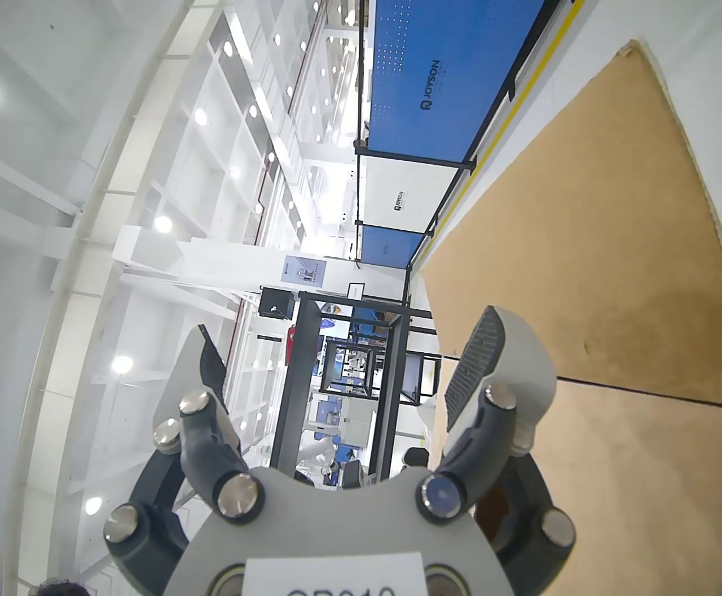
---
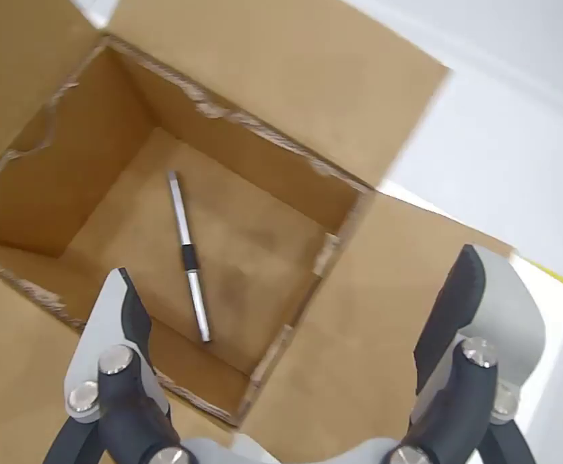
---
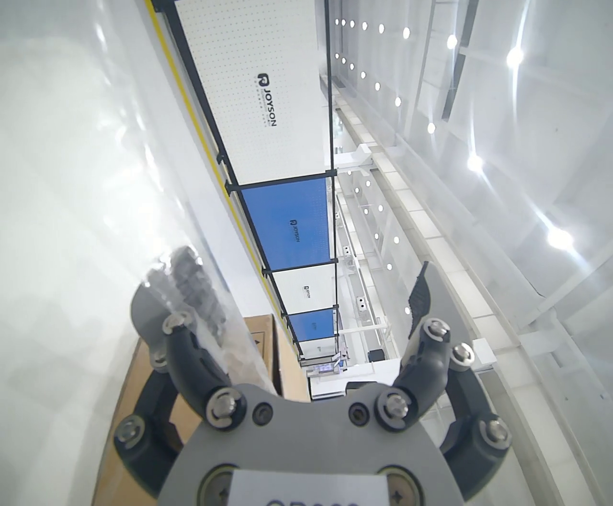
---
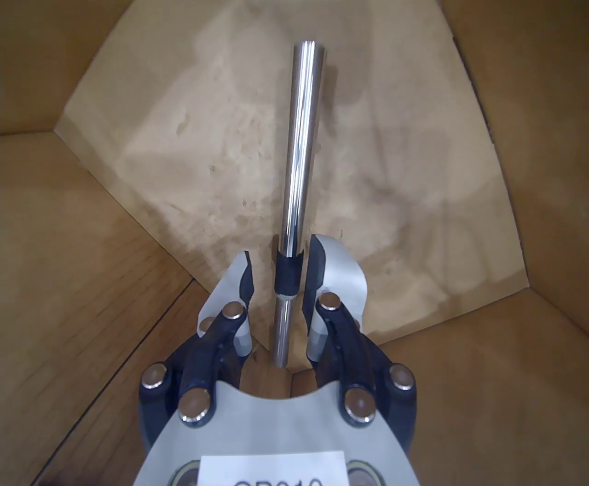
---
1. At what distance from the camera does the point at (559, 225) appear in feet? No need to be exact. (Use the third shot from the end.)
4
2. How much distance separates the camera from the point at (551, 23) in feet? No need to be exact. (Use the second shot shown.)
4
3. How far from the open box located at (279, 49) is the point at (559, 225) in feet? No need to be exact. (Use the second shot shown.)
4
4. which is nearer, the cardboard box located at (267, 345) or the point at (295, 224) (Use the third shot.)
cardboard box located at (267, 345)
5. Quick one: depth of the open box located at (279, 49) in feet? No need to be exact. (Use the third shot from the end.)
1
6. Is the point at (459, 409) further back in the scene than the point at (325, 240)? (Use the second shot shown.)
no
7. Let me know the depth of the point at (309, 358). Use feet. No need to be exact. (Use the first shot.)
3
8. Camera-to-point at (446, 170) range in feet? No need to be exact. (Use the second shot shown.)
4
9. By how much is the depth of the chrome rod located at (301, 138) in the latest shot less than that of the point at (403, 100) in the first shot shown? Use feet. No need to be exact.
6
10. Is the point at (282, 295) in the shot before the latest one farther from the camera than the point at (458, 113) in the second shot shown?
yes
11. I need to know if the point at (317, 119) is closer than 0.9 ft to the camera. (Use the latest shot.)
yes
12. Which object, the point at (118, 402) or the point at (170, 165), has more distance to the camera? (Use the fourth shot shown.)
point at (170, 165)
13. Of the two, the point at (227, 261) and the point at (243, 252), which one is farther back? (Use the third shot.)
point at (243, 252)
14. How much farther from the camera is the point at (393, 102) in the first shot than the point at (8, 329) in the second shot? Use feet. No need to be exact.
6
